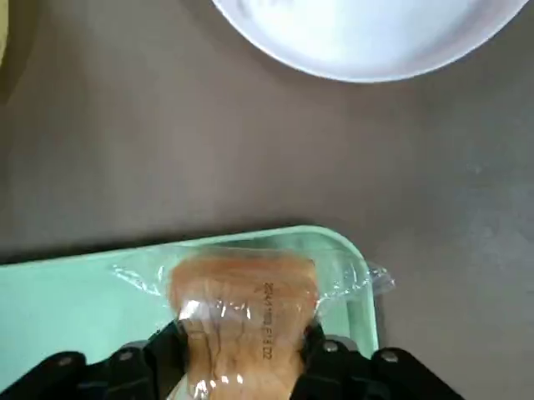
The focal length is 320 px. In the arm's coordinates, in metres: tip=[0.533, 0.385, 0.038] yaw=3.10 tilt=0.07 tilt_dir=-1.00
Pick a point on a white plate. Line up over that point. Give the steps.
White plate: pixel (353, 41)
Going straight down, the gripper lands at: (250, 314)
Gap right in the image ≈ 0.053 m
Gap up in the image ≈ 0.138 m
Image right, in the arm's axes = (cos(yaw), sin(yaw)) = (cos(3.10), sin(3.10)) = (-0.999, 0.042)
Image up, in the arm's axes = (-sin(yaw), cos(yaw)) = (-0.042, -0.999)
Move = gap right * image right + gap up * image up = 0.053 * (-0.999, 0.042) + 0.138 * (-0.042, -0.999) = (-0.059, -0.136) m
Target = tip + move = (0.533, 0.385) + (-0.059, -0.136) = (0.474, 0.249) m
Length of the move = sqrt((-0.059)^2 + (-0.136)^2) = 0.148 m
Lined up already (within 0.02 m)? 0.148 >= 0.02, so no
